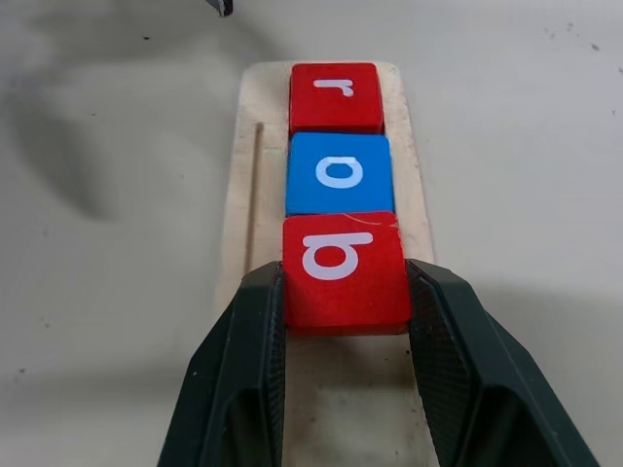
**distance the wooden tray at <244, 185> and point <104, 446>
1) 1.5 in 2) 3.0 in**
2

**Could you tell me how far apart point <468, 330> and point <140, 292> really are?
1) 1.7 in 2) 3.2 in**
2

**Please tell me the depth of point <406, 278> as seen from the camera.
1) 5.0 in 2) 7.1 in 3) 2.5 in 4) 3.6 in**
4

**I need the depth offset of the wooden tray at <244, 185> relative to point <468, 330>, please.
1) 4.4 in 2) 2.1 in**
2

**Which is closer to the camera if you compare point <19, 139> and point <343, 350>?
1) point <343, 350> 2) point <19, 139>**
1

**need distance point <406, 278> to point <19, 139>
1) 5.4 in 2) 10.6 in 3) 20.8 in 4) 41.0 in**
1

